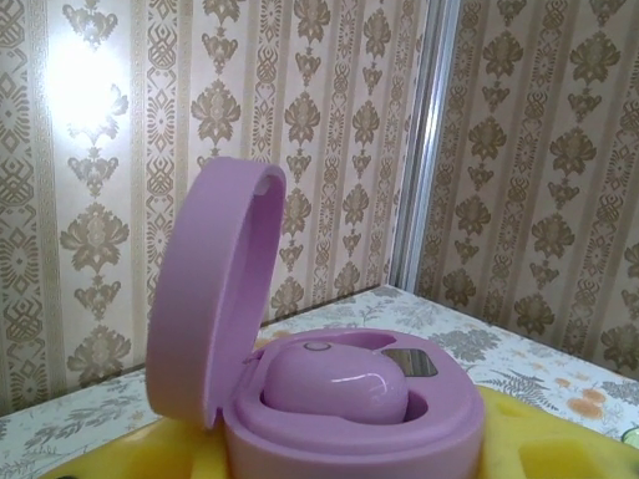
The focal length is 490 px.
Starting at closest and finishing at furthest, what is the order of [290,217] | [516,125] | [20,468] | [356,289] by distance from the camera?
[20,468] < [290,217] < [516,125] < [356,289]

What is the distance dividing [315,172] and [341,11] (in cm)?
22.8

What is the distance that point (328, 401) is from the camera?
6.6cm

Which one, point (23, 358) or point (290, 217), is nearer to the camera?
point (23, 358)

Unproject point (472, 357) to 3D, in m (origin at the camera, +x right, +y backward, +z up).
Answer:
(0.215, -0.666, -0.166)

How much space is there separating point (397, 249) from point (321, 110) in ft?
1.112

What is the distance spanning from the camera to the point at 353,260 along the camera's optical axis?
84.9 centimetres

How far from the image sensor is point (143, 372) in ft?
1.847

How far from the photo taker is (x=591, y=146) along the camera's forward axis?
695 mm

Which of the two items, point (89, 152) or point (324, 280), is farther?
point (324, 280)

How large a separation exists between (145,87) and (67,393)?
0.336 m

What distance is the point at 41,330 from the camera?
0.499m

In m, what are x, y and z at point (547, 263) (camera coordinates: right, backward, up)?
(0.368, -0.760, -0.038)

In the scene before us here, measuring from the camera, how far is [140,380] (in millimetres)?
551

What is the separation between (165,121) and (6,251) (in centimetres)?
19.9

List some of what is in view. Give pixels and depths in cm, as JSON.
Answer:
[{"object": "seated earbud", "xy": [338, 390], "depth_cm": 6.7}, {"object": "open charging case", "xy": [356, 464], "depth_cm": 5.6}]

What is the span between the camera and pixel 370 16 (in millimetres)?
722

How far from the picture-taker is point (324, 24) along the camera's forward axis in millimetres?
661
